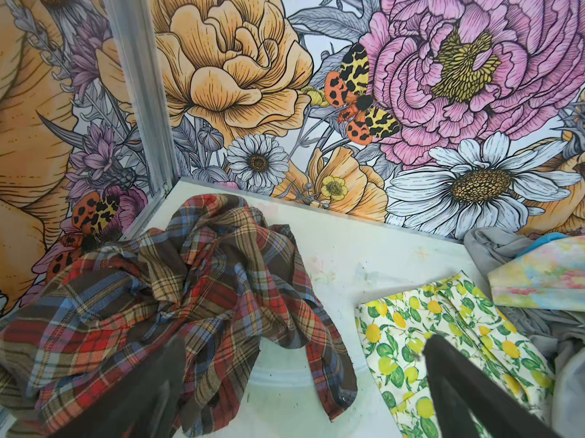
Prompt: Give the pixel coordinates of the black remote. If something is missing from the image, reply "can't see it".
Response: can't see it

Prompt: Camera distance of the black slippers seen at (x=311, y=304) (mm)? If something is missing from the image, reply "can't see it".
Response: can't see it

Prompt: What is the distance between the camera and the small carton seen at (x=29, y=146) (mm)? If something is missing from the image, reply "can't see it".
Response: can't see it

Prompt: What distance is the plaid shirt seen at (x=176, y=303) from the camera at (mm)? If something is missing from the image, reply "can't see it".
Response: 255 mm

